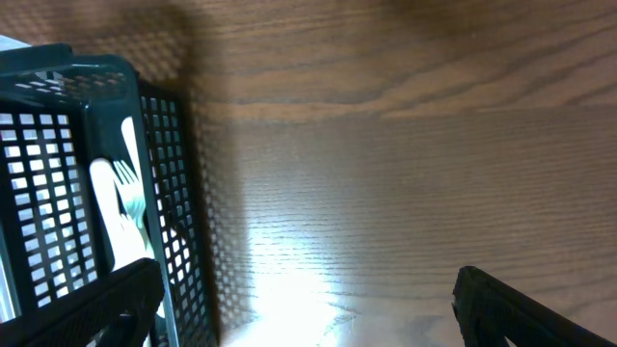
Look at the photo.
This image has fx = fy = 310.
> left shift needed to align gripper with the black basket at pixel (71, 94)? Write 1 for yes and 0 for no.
1
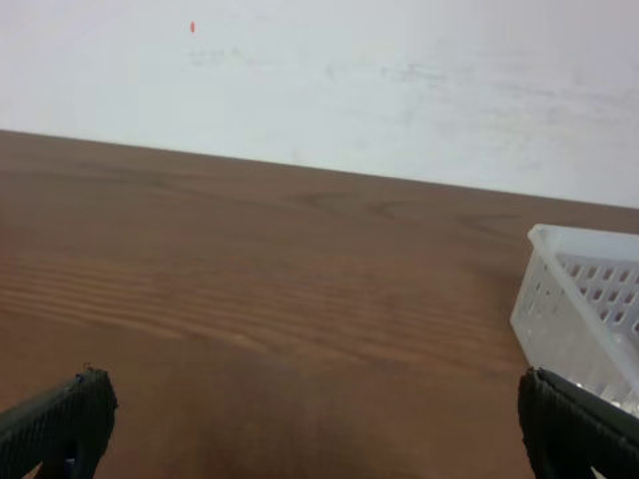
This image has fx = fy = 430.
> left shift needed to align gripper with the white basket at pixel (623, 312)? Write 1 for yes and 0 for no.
0
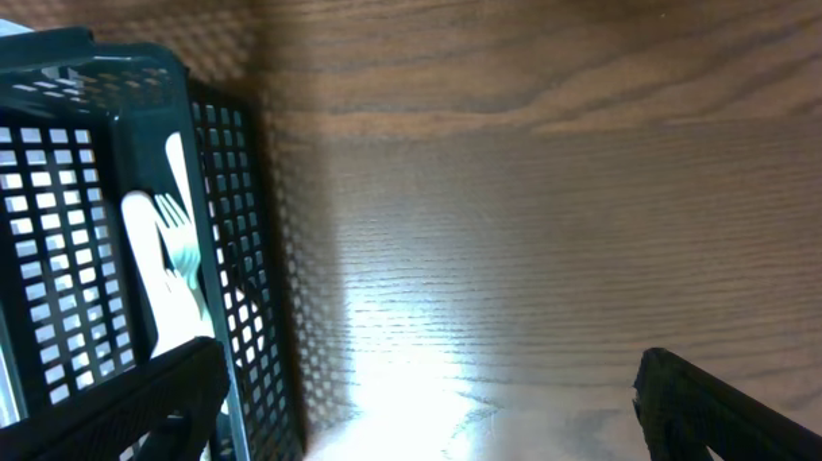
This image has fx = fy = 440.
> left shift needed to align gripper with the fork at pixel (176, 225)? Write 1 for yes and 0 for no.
1
